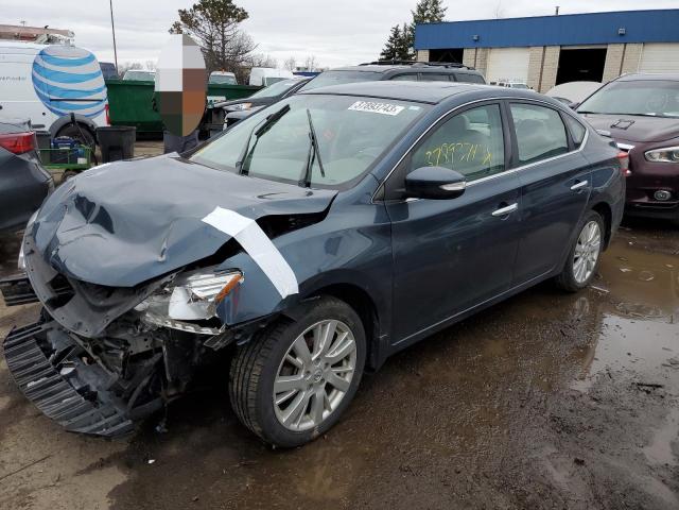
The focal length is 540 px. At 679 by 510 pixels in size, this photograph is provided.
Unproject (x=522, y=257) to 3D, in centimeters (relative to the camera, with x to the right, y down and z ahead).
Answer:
(127, 2, 379)

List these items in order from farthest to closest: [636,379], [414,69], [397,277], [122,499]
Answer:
[414,69], [636,379], [397,277], [122,499]

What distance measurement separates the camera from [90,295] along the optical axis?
240 centimetres

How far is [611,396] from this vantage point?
3279 millimetres

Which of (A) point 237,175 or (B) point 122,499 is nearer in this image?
(B) point 122,499

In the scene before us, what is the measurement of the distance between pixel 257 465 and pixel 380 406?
0.80m

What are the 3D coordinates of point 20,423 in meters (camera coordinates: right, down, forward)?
(-1.64, 0.87, 2.80)

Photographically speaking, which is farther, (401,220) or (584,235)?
(584,235)

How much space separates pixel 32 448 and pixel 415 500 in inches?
72.2

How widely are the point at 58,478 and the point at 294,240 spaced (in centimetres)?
150

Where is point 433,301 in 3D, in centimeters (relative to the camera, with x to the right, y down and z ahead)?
(54, 27, 315)

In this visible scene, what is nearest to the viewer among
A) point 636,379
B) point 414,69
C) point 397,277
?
point 397,277

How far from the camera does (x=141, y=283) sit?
2.21m

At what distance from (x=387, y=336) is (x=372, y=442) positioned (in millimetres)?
550

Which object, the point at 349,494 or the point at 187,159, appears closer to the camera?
the point at 349,494

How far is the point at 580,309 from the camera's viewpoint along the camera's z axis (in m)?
4.52

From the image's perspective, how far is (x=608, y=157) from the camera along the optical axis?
4586 mm

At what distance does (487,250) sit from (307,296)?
144cm

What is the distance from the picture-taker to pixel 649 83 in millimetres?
7855

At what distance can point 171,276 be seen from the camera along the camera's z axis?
2.24 m

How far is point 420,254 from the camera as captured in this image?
2967 millimetres

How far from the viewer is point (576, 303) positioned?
15.2ft

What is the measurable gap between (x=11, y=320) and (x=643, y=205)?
6.83 meters
